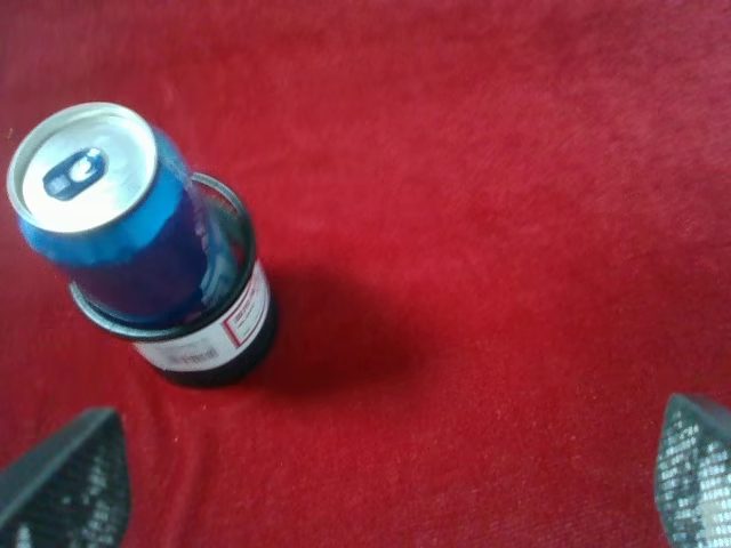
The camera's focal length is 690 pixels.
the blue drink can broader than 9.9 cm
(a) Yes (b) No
(b)
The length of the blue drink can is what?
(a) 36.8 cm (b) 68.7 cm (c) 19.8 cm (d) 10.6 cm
(d)
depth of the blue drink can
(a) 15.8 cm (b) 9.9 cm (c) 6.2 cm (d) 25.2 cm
(d)
